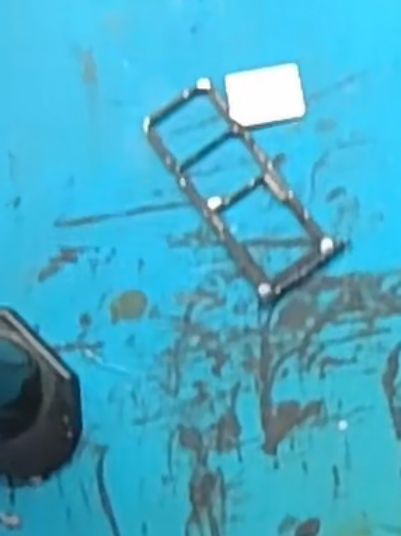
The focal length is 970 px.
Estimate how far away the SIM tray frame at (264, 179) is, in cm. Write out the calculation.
Opposite edges: (176, 96), (307, 279)
Actual size ≈ 3.8 cm
Size in the image = √((307 − 176)² + (279 − 96)²) = 225 px
Depth = focal length × actual size / size in the image = 970 × 3.8 / 225 = 16.4 cm
